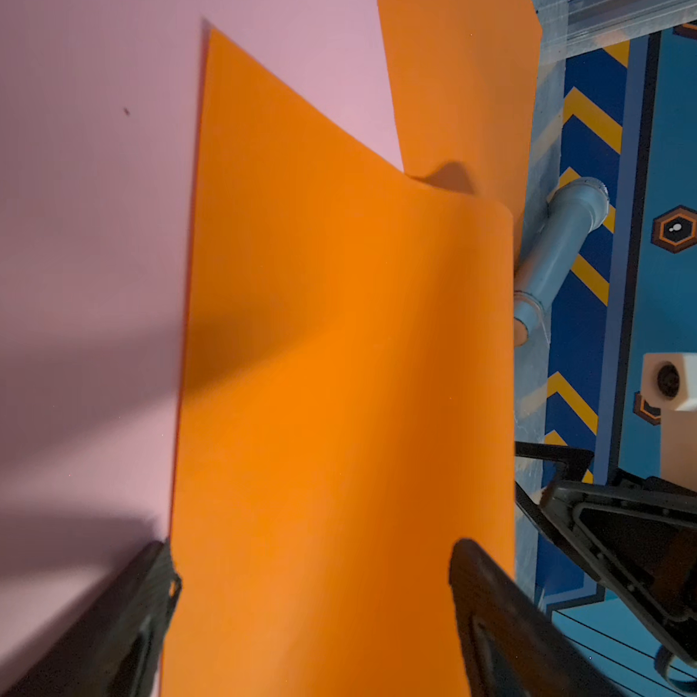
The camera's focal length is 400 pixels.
<question>If the gripper moves 20 millimetres in the direction it points, is it still short of the orange paper near (347,431), or not? (yes/no)</question>
<answer>Yes.</answer>
<question>For alignment with the orange paper near (347,431), would you move the gripper left or right? Use a full sentence.</question>
<answer>To bring the tool in line with the orange paper near (347,431), nudge it right.</answer>
